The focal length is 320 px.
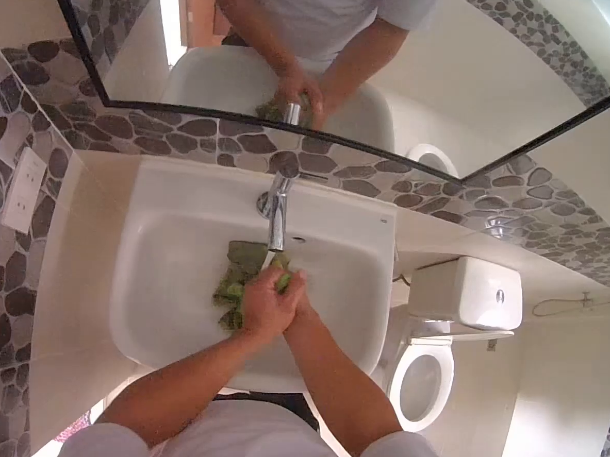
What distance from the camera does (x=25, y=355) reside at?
1.086 feet

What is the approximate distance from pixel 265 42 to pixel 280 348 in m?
0.583

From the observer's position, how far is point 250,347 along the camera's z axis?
1.425 ft

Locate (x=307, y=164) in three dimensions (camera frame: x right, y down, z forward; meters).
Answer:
(0.006, -0.104, 0.511)

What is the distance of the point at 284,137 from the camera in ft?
1.443

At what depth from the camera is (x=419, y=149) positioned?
1366mm

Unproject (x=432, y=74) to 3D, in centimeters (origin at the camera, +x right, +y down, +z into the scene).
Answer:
(79.1, -92.4, 163.1)

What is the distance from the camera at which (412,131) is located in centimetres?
193.2

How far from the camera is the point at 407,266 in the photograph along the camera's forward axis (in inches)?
52.73

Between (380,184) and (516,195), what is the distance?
10.56 inches

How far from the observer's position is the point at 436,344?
1.143m

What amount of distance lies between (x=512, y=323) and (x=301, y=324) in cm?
87.2

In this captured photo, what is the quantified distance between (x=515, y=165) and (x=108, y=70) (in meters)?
0.772

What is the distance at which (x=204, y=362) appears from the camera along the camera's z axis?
40.5cm

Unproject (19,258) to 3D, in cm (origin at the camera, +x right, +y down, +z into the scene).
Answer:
(-42.7, 3.4, 33.1)

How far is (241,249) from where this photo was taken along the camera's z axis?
58.9cm

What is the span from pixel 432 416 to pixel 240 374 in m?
1.078
